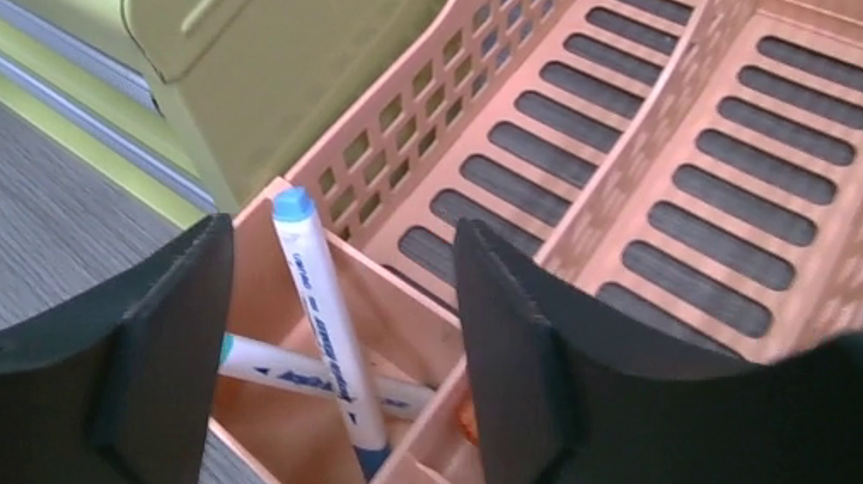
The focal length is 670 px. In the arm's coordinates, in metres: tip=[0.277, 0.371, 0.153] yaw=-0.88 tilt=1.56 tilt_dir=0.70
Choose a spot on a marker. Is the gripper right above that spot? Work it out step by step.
Marker: pixel (302, 236)
Spot straight below the gripper: (394, 413)
Error right in the image ≈ -0.013 m
Error up in the image ≈ 0.013 m
Image right, in the arm's axes = (cos(yaw), sin(yaw)) = (cos(-0.88), sin(-0.88)) = (0.637, -0.771)
Image up, in the arm's axes = (-sin(yaw), cos(yaw)) = (0.771, 0.637)
Move = error right * image right + error up * image up = -0.013 * (0.637, -0.771) + 0.013 * (0.771, 0.637) = (0.002, 0.018) m
Goal = tip + move = (0.277, 0.371) + (0.002, 0.018) = (0.279, 0.389) m
Length of the move = sqrt(0.002^2 + 0.018^2) = 0.018 m
Lined up (within 0.02 m)? 0.018 < 0.02, so yes
